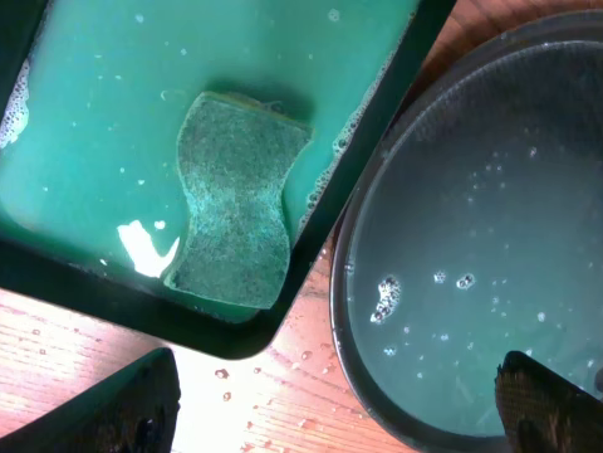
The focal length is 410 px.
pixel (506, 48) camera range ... 247 mm
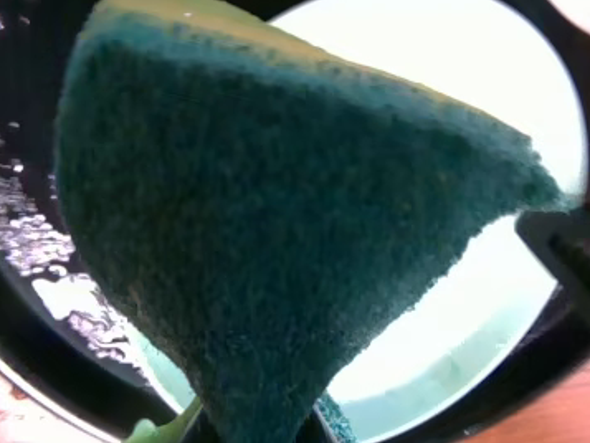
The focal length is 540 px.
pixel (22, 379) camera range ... 177 mm
